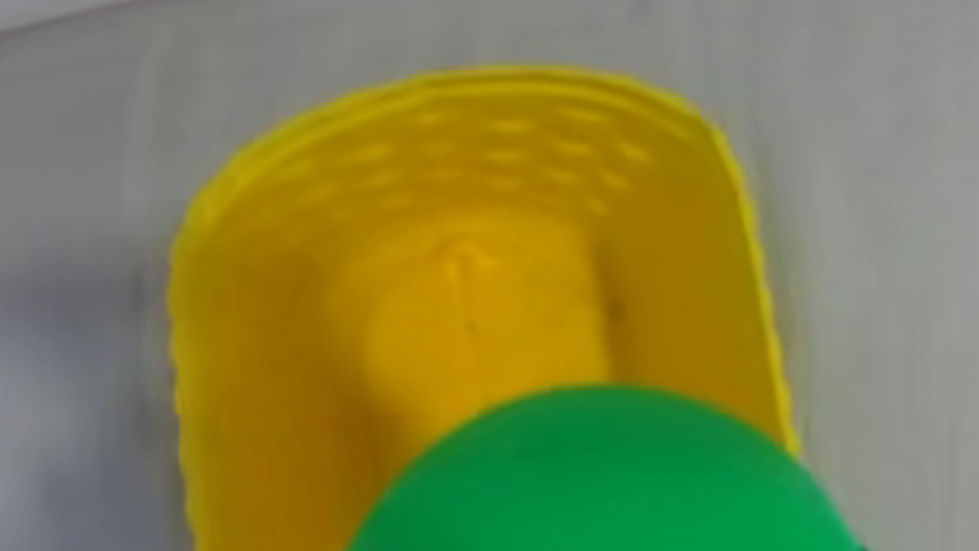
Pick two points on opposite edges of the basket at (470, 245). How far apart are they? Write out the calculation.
Physical size ≈ 20.1 cm
Edges: (180, 416), (748, 208)
Size in pixels = √((748 − 180)² + (416 − 208)²) = 605 px
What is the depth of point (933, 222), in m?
0.409
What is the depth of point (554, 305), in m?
0.385
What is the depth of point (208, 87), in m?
0.405
